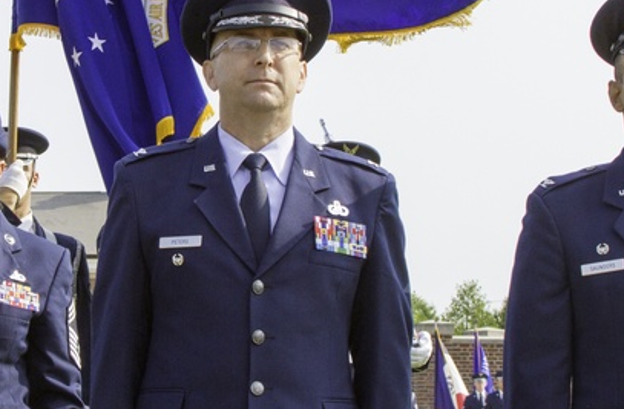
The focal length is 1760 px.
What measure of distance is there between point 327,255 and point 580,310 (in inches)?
29.6

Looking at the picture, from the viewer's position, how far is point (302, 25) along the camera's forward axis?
467 cm

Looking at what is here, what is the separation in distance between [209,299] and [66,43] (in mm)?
5070

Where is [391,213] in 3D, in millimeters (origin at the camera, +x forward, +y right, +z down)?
(4686, 209, 24)

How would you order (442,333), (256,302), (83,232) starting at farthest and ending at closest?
(83,232) → (442,333) → (256,302)

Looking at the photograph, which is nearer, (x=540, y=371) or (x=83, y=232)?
(x=540, y=371)

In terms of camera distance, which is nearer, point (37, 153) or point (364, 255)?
point (364, 255)

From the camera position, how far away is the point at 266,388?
14.5ft

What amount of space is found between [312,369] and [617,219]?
98 centimetres

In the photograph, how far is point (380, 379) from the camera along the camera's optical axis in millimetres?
4514

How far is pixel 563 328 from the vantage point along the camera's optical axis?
15.7 feet

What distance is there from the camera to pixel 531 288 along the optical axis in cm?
483

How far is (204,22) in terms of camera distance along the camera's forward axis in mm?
4776

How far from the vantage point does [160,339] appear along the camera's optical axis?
4518 millimetres

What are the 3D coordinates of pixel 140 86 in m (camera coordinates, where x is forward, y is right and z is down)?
(9.43, -0.92, -0.64)

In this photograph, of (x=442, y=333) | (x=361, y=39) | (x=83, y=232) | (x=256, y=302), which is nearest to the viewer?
(x=256, y=302)

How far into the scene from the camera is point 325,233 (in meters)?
4.53

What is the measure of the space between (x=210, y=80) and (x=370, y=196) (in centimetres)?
54

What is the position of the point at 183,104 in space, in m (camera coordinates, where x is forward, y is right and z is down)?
(9.26, -0.68, -0.53)

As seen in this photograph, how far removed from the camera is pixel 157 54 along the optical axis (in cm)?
933

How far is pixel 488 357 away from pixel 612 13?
31.7m

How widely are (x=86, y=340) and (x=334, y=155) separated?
3097 millimetres

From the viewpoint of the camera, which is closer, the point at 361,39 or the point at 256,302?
the point at 256,302
